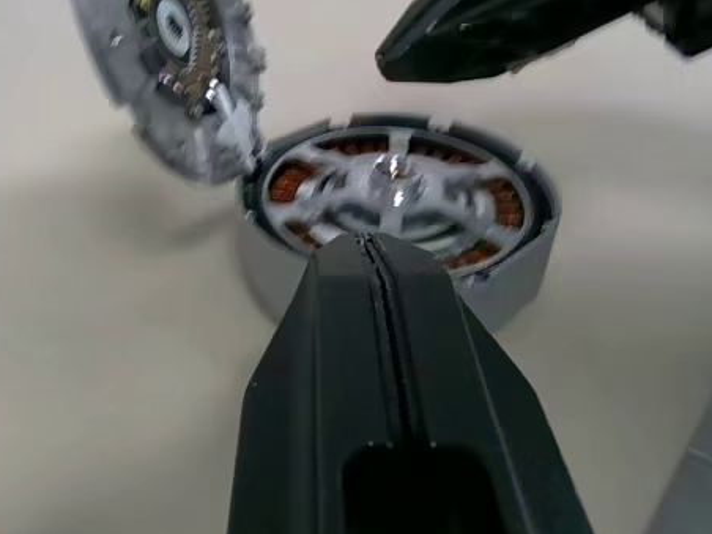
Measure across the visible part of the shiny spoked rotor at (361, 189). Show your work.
Real size ≈ 8.2 cm
Opposite edges: (267, 176), (532, 214)
Size in the image = √((532 − 267)² + (214 − 176)²) = 268 px
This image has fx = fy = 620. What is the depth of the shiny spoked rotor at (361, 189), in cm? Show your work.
Distance = focal length × real size / size in the image = 620 × 8.2 / 268 = 19.0 cm
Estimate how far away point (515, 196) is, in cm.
18.8
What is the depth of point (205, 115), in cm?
18.1
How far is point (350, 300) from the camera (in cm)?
7.2
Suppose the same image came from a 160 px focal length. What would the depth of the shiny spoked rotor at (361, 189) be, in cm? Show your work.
Distance = focal length × real size / size in the image = 160 × 8.2 / 268 = 4.9 cm
